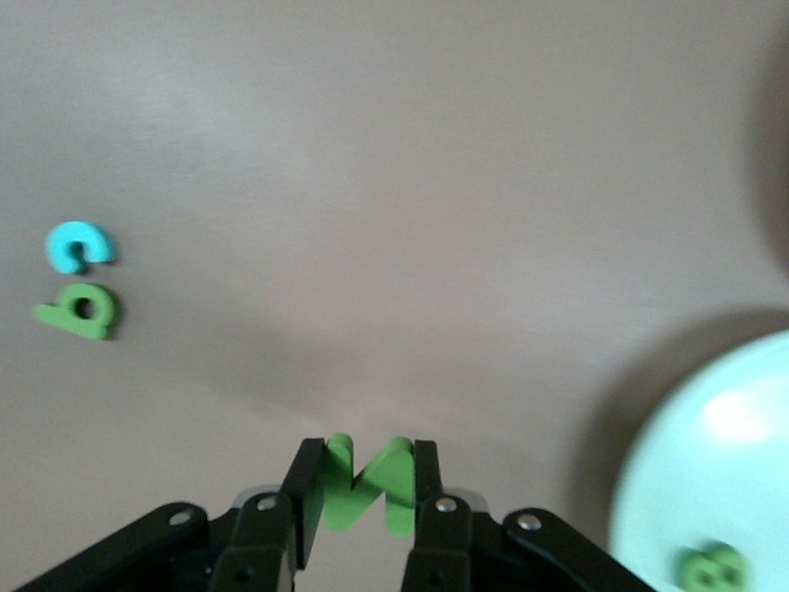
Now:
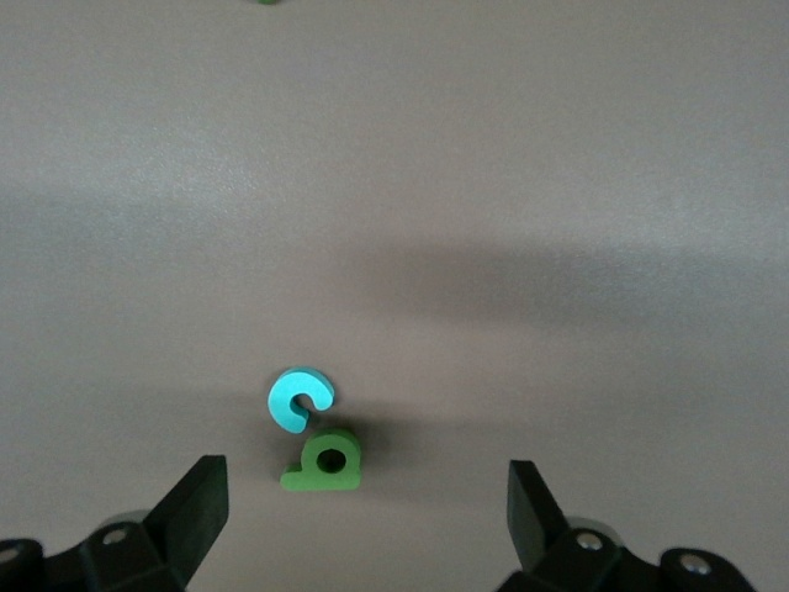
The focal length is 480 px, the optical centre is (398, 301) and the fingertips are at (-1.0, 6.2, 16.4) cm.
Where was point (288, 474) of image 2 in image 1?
[42, 306]
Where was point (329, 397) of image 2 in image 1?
[105, 255]
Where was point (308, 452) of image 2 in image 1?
[66, 293]
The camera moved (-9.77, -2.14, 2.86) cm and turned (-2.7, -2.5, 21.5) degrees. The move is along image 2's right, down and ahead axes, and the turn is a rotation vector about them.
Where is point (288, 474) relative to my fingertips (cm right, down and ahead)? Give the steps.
Same point in image 1: (42, 306)
Lens distortion: small
Without the rotation = (42, 306) rotated by (2.7, 2.5, -21.5) degrees = (96, 406)
Parallax in x = 96 - 288 = -192 px
Pixels from centre = 96 - 398 = -302 px
Depth = (focal length * move right - pixels from centre * move ahead) / parallax = (480 * (-9.77) - (-302) * 2.86) / (-192) = (-4689.6 - (-863.72)) / (-192) = -3825.88 / (-192) = 19.9 cm
Right of the camera = (x - centre x) * depth / focal length = (288 - 398) * 19.9 / 480 = -4.6 cm
Down from the camera = (y - centre y) * depth / focal length = (474 - 301) * 19.9 / 480 = 7.2 cm
From the fingertips = (right, down, depth) - fingertips = (-4.6, 7.2, 19.9) - (-1.0, 6.2, 16.4) = (-3.6, 1.0, 3.5) cm
Between the fingers? no
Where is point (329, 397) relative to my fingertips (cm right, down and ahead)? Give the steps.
Same point in image 1: (105, 255)
Lens distortion: small
Without the rotation = (105, 255) rotated by (2.7, 2.5, -21.5) degrees = (132, 338)
Parallax in x = 132 - 329 = -197 px
Pixels from centre = 132 - 398 = -266 px
Depth = (focal length * move right - pixels from centre * move ahead) / parallax = (480 * (-9.77) - (-266) * 2.86) / (-197) = (-4689.6 - (-760.76)) / (-197) = -3928.84 / (-197) = 19.9 cm
Right of the camera = (x - centre x) * depth / focal length = (329 - 398) * 19.9 / 480 = -2.9 cm
Down from the camera = (y - centre y) * depth / focal length = (397 - 301) * 19.9 / 480 = 4.0 cm
From the fingertips = (right, down, depth) - fingertips = (-2.9, 4.0, 19.9) - (-1.0, 6.2, 16.4) = (-1.9, -2.2, 3.5) cm
Between the fingers? no
